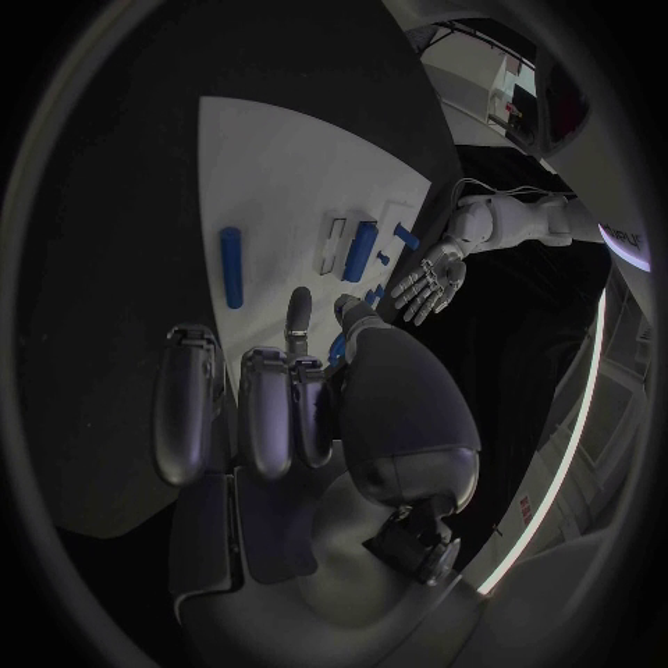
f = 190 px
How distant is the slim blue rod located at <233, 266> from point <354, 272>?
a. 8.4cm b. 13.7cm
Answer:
b. 13.7cm
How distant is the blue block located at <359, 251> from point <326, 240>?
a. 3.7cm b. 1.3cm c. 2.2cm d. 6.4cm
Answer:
a. 3.7cm
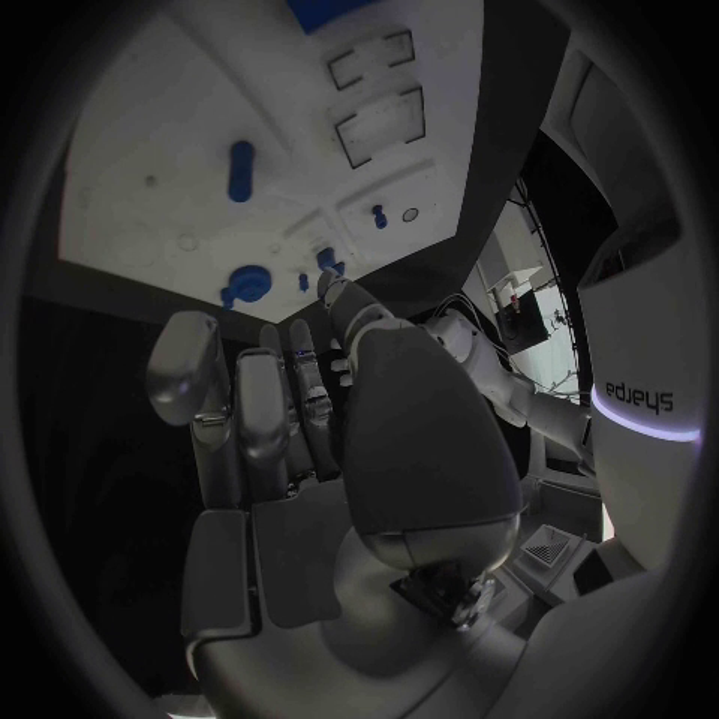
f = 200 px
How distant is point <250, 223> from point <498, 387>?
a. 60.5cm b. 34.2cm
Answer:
a. 60.5cm
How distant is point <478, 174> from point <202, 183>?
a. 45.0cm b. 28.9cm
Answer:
b. 28.9cm
